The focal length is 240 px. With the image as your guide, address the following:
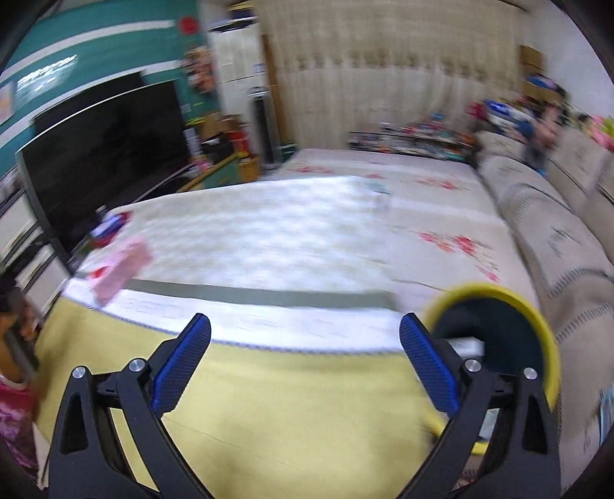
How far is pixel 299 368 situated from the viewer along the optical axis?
0.596 ft

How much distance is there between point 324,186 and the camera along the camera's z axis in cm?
37.9

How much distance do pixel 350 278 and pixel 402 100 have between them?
2740 millimetres

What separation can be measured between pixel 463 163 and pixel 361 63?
1.542 metres

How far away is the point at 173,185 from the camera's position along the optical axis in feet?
5.240

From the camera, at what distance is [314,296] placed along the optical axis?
0.240 meters

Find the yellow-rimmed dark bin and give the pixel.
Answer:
(499,334)

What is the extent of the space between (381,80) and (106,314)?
2.905 metres

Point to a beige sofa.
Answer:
(556, 238)

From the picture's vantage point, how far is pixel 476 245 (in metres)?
0.991

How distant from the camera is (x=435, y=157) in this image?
6.457 ft

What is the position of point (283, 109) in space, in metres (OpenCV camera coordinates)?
(-0.267, -1.720, 2.510)

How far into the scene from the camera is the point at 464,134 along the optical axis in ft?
6.381

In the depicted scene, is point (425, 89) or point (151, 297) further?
point (425, 89)

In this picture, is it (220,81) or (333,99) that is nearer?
(220,81)

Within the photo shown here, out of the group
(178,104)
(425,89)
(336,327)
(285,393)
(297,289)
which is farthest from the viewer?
(425,89)

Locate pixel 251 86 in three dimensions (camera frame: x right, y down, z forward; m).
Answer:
(-0.580, -1.746, 2.027)

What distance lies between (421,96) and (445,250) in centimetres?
204.2

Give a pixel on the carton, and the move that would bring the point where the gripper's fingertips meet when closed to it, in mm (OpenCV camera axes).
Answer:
[121,268], offset (-278, -10, 145)

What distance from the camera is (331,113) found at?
242.8 cm

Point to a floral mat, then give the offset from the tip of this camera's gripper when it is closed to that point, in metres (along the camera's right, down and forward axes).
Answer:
(422, 184), offset (0.857, -0.526, 1.411)
